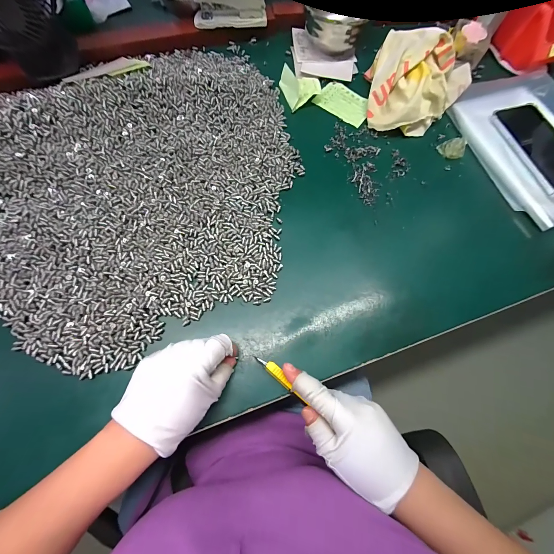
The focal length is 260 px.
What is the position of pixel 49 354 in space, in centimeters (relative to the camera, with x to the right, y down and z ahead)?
(-25.4, 8.6, 28.8)

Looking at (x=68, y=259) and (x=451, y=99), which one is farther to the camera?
(x=451, y=99)

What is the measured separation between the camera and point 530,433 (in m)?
0.808

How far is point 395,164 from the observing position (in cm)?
39.3

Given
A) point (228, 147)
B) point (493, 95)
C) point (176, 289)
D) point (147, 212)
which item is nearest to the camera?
point (176, 289)

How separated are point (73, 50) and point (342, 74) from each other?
441 mm

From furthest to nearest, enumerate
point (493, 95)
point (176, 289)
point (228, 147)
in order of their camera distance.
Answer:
point (493, 95)
point (228, 147)
point (176, 289)

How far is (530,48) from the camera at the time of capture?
16.66 inches

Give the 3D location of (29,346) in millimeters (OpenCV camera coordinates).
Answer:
(-278, 78, 291)

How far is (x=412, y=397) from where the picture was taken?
1.001 metres

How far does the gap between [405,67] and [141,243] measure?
1.505 ft

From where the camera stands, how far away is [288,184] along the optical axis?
0.377m

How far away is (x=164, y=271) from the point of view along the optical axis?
0.321 m

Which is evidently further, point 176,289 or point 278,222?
point 278,222

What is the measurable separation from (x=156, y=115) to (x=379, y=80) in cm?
35.2

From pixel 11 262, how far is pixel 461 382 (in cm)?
120.6

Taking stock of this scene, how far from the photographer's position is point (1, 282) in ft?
1.033

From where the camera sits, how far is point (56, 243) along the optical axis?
0.319m

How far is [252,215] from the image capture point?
1.168 feet

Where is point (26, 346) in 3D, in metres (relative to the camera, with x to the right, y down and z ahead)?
(-0.282, 0.078, 0.291)

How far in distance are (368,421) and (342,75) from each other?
1.725ft

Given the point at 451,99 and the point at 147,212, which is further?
the point at 451,99

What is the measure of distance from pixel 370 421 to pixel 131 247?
33.3 cm
